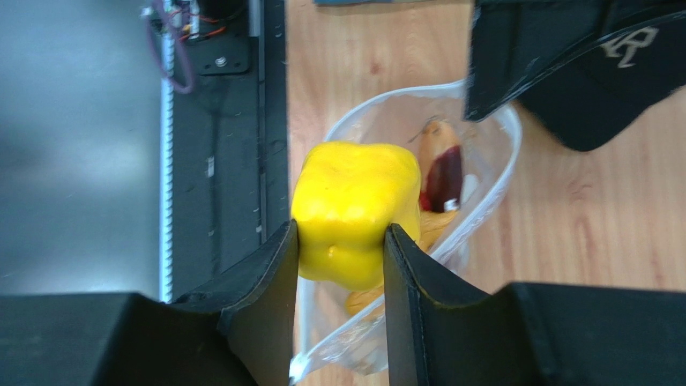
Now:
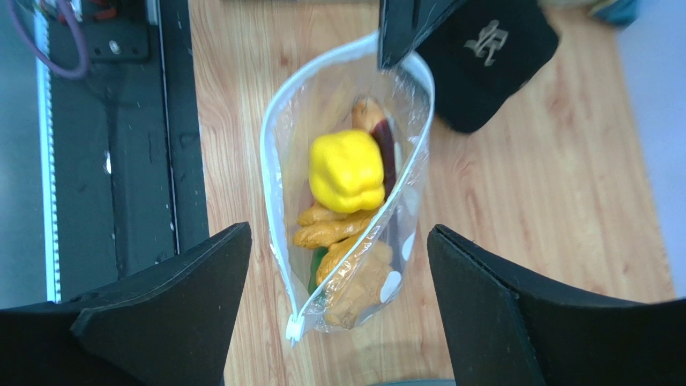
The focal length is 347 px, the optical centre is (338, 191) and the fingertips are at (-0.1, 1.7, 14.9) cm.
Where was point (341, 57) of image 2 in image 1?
[413, 93]
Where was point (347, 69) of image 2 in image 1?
[419, 100]
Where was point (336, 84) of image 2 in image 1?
[408, 110]
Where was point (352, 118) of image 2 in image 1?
[422, 138]
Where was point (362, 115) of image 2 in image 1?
[433, 136]
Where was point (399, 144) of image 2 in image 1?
[473, 176]
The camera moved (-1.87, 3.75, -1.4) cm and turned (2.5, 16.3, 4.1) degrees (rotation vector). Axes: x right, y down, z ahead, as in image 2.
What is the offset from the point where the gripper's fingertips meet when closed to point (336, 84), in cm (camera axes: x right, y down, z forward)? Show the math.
Match in image 1: (408, 110)
Lens distortion: small
With the camera's turn undone = (408, 110) rotated by (-2.5, -16.3, -4.1) degrees = (303, 126)
Shift in y = 126 − 84 = 42 px
Pixels from centre = 126 − 191 = -65 px
Depth = (focal length × move down − pixels from centre × move ahead) / shift = (347 × 3.75 − (-65) × (-1.4)) / 42 = (1301.25 − 91) / 42 = 1210.25 / 42 = 28.8 cm
Right of the camera = (x − centre x) × depth / focal length = (336 − 338) × 28.8 / 347 = -0.2 cm
Down from the camera = (y − centre y) × depth / focal length = (84 − 191) × 28.8 / 347 = -8.9 cm
From the fingertips = (right, down, depth) − fingertips = (-0.2, -8.9, 28.8) − (-0.1, 1.7, 14.9) = (-0.1, -10.6, 13.9) cm
Between the fingers? no
